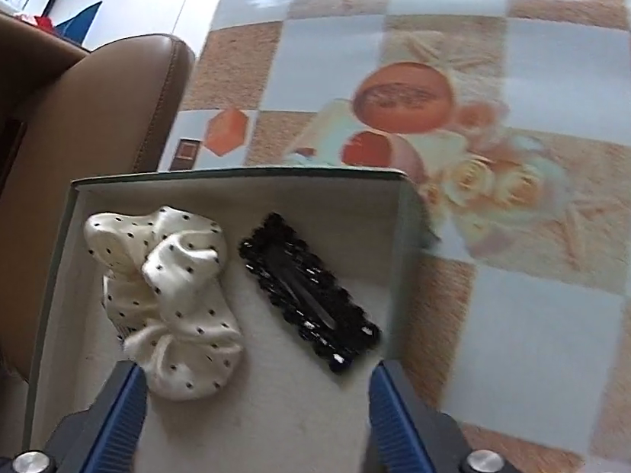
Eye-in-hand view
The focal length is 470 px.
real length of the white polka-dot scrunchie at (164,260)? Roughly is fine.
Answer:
10 cm.
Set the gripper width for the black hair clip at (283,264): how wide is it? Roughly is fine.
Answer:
3 cm.
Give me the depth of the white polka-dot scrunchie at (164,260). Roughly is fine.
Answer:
21 cm.
